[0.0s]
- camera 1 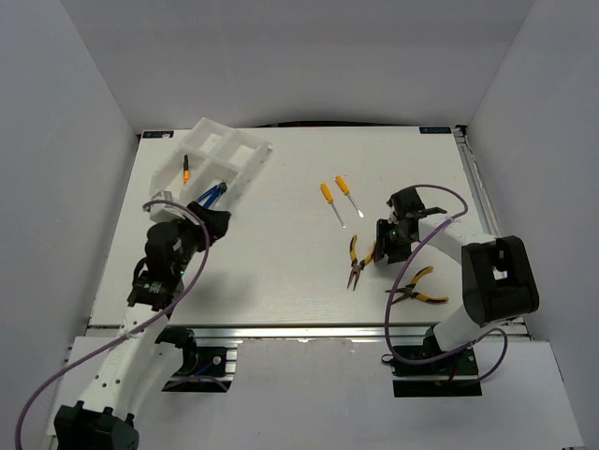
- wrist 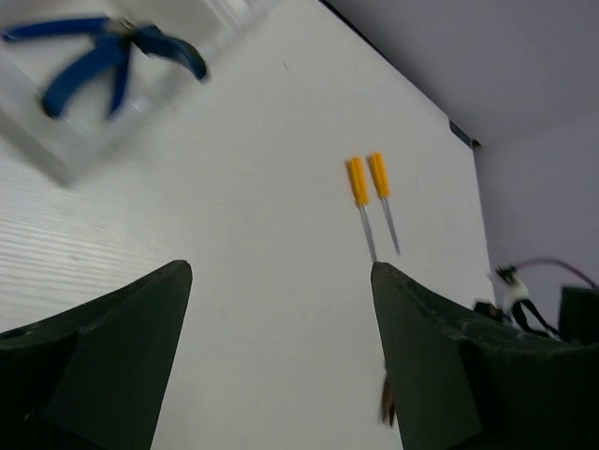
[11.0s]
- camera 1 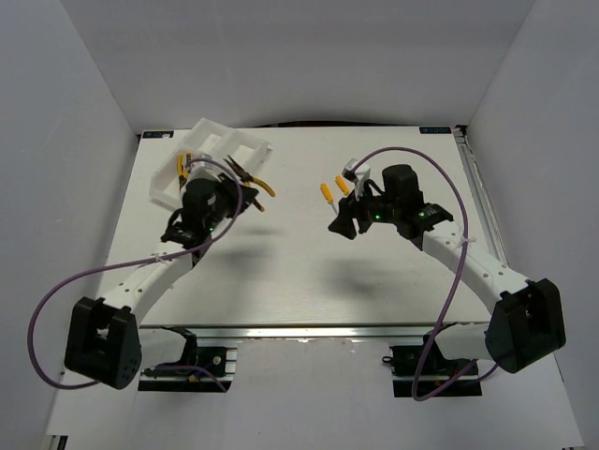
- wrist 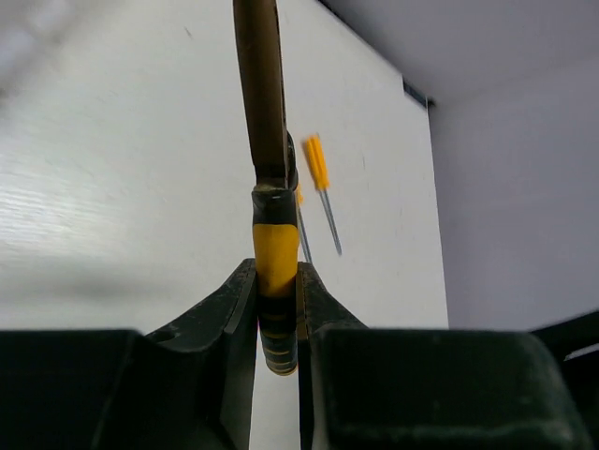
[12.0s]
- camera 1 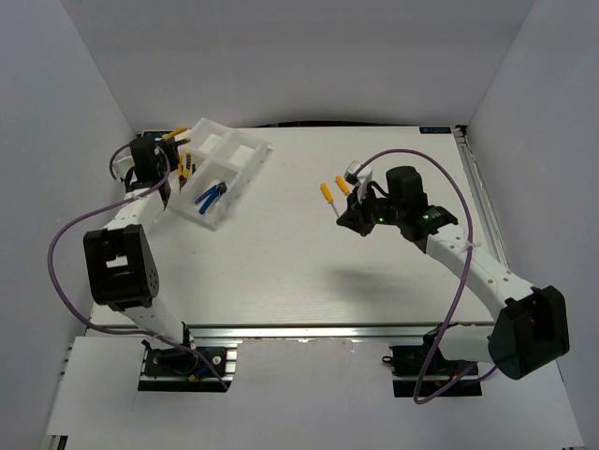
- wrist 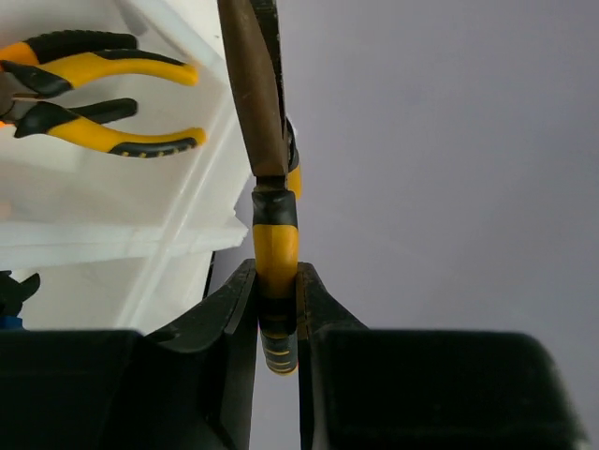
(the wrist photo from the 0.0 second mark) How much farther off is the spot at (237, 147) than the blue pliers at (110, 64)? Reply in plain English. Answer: Subtracting the depth of the blue pliers at (110, 64) from that of the spot at (237, 147) gives 109 mm.
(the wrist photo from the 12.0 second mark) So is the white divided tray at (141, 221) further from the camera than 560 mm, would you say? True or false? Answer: False.
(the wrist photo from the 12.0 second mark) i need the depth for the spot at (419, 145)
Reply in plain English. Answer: From where the picture was taken, the spot at (419, 145) is about 362 mm away.
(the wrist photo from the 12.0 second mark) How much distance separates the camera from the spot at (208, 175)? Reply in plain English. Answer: The scene depth at the spot at (208, 175) is 246 mm.
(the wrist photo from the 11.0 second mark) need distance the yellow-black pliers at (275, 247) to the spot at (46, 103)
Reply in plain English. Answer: A straight line from the yellow-black pliers at (275, 247) to the spot at (46, 103) would be 247 mm long.
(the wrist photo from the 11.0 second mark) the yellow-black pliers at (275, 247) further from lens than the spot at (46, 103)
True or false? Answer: False.
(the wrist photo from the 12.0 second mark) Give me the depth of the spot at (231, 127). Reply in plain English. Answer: The estimated depth of the spot at (231, 127) from the camera is 242 mm.
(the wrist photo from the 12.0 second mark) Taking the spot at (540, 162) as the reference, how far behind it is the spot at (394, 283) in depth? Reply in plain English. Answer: The front-to-back separation from the spot at (540, 162) back to the spot at (394, 283) is 119 mm.
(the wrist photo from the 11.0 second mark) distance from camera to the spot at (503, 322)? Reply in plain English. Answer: In camera coordinates, the spot at (503, 322) has a depth of 726 mm.
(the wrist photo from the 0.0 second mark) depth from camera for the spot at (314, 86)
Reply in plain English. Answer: The distance between the lens and the spot at (314, 86) is 516 mm.
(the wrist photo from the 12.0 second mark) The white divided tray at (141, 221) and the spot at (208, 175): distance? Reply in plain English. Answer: The distance of the white divided tray at (141, 221) from the spot at (208, 175) is about 52 mm.
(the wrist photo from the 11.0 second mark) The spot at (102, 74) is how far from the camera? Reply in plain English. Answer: The spot at (102, 74) appears at a camera distance of 302 mm.
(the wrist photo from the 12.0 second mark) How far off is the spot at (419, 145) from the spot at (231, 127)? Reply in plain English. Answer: The real-world distance between the spot at (231, 127) and the spot at (419, 145) is approximately 205 mm.
